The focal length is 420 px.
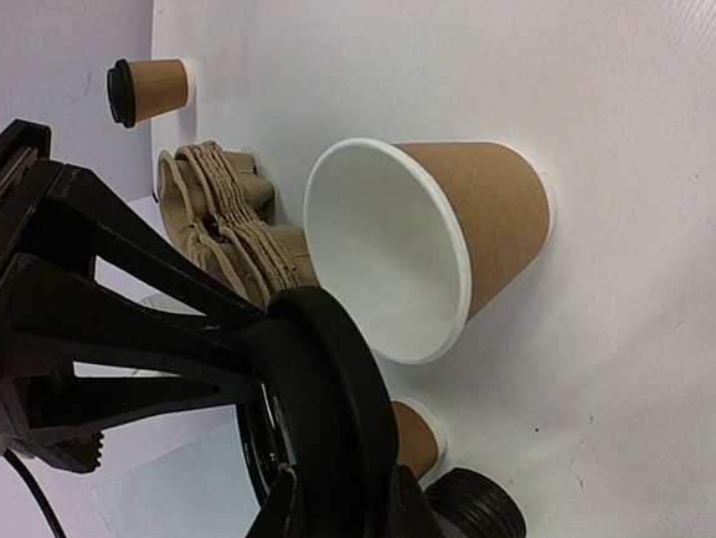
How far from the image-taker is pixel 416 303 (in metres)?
0.191

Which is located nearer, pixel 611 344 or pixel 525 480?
pixel 611 344

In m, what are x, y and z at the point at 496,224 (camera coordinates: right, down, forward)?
(0.048, -0.015, 0.141)

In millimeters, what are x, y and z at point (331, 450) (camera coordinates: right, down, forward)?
(-6, 40, 88)

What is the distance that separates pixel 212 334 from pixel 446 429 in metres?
0.238

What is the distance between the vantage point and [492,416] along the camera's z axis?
26.4cm

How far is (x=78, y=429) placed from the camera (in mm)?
100

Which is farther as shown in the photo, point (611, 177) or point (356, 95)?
point (356, 95)

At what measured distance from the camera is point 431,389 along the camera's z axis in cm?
30.7

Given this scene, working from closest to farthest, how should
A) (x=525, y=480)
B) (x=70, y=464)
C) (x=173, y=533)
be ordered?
(x=70, y=464)
(x=525, y=480)
(x=173, y=533)

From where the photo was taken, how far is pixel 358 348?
0.098 metres

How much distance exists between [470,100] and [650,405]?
18.1cm

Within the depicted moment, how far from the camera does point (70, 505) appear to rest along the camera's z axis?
452 millimetres

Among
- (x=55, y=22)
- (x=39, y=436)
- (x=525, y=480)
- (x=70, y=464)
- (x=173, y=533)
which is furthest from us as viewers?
(x=55, y=22)

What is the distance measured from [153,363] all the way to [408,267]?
0.439ft

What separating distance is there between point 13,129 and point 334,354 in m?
0.120

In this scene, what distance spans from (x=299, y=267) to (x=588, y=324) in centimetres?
21.3

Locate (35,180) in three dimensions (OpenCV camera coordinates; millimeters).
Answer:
(-86, -24, 89)

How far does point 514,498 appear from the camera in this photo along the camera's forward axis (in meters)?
0.270

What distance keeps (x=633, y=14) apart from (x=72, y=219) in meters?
0.208

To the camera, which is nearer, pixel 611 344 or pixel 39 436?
pixel 39 436

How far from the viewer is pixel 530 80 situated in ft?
0.560

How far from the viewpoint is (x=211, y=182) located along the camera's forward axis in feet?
1.122
